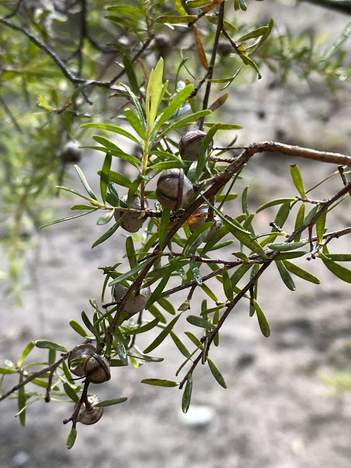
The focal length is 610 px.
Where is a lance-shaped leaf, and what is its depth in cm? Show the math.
Location: (110, 129)
Opposite edges: (83, 123), (138, 142)
Size in the image = sqrt((138 - 83)^2 + (142 - 123)^2) = 58 px
Physical size: about 1.2 cm
Depth = focal length * physical size / size in the image = 610 * 1.2 / 58 = 12.6 cm
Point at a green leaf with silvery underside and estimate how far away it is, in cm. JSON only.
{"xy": [187, 394], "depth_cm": 14.7}
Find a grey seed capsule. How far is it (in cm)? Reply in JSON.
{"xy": [173, 188], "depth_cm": 12.1}
